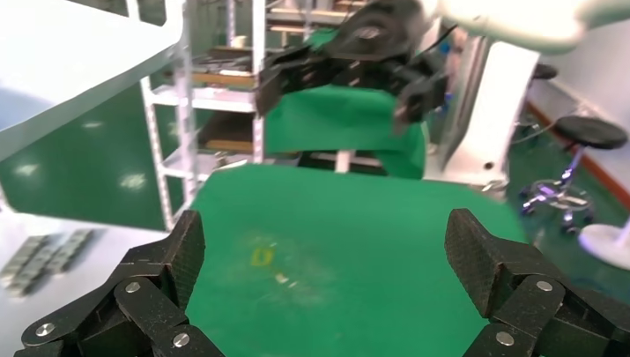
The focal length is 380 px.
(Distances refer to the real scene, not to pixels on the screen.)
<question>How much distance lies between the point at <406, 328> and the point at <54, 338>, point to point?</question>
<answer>43.4 centimetres</answer>
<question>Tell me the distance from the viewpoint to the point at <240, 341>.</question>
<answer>41.7 centimetres</answer>
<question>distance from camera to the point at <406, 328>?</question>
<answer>45.8 centimetres</answer>
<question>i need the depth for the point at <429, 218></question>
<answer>66.6 centimetres</answer>
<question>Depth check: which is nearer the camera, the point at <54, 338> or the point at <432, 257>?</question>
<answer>the point at <54, 338></answer>
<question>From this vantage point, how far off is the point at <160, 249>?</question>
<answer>12.4 centimetres</answer>
